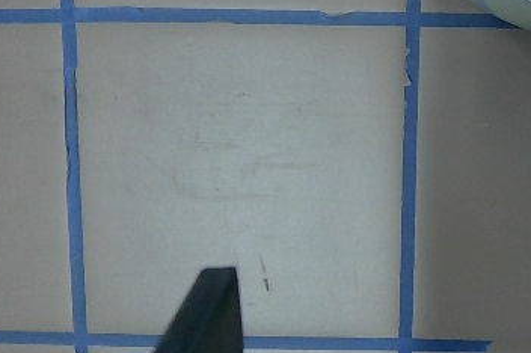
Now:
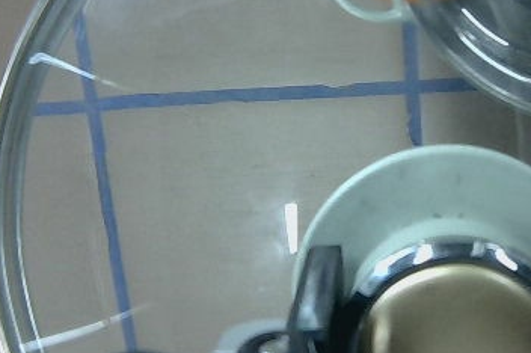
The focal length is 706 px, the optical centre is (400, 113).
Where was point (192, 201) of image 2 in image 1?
[166, 128]
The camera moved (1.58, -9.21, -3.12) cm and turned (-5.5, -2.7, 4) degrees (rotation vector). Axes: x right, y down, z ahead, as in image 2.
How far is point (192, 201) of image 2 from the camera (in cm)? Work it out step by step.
Match in image 1: (166, 128)
Lens distortion: small
Corrected for the turn = (166, 128) rotated by (5.5, 2.7, -4) degrees = (201, 75)
Parallax in y = 75 − 201 = -126 px
Pixels from centre = 75 − 113 = -38 px
Depth = (focal length × move down − pixels from centre × move ahead) / parallax = (706 × (-9.21) − (-38) × (-3.12)) / (-126) = (-6502.26 − 118.56) / (-126) = -6620.82 / (-126) = 52.5 cm
